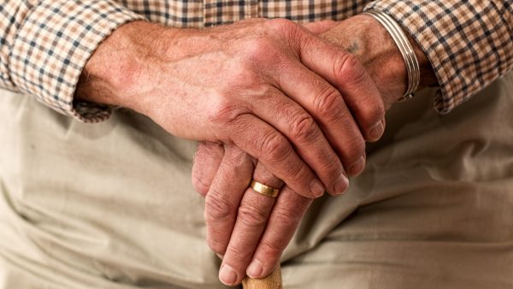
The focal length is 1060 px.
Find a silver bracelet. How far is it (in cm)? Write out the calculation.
Location: (403, 50)
Endpoints: (380, 11), (416, 89)
Apparent size = √((416 - 380)² + (89 - 11)²) = 86 px
Real size ≈ 5.6 cm
Depth = focal length × real size / apparent size = 1060 × 5.6 / 86 = 69.0 cm
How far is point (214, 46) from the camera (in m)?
0.67
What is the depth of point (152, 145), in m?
0.77
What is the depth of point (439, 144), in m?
0.76
